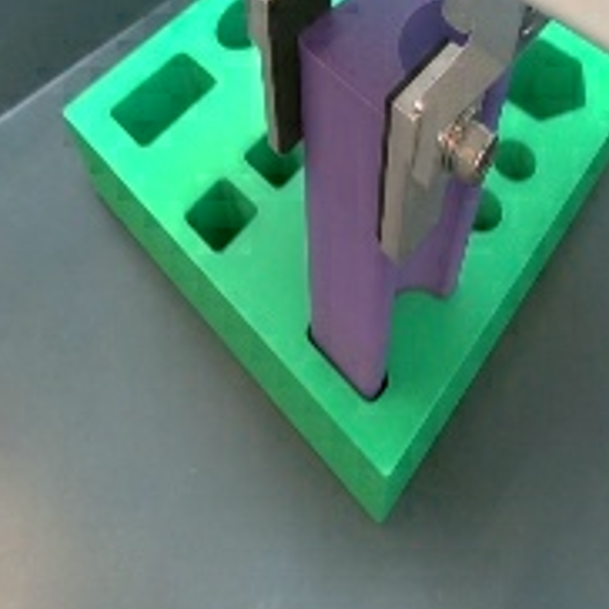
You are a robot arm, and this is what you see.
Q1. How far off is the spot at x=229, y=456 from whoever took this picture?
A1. The spot at x=229, y=456 lies at roughly 24.9 centimetres from the camera.

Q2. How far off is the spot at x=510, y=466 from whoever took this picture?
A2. The spot at x=510, y=466 lies at roughly 23.7 centimetres from the camera.

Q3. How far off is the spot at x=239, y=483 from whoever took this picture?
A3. The spot at x=239, y=483 lies at roughly 24.3 centimetres from the camera.

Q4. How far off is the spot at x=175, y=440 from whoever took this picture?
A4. The spot at x=175, y=440 lies at roughly 25.4 centimetres from the camera.

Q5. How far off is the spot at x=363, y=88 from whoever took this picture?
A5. The spot at x=363, y=88 lies at roughly 12.0 centimetres from the camera.

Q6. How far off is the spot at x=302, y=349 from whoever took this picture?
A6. The spot at x=302, y=349 lies at roughly 21.4 centimetres from the camera.

